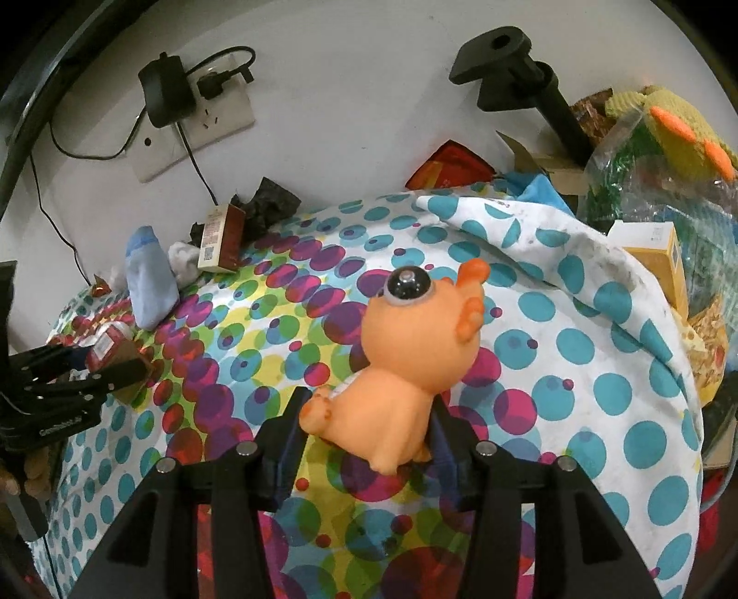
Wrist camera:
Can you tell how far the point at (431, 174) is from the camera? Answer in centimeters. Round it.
About 25 cm.
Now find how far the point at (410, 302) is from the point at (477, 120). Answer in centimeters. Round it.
About 25 cm.
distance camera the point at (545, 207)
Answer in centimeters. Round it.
About 14 cm.
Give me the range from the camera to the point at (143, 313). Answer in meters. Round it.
About 0.21 m.
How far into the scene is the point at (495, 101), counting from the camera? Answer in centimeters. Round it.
About 17 cm.
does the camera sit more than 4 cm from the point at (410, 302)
Yes.
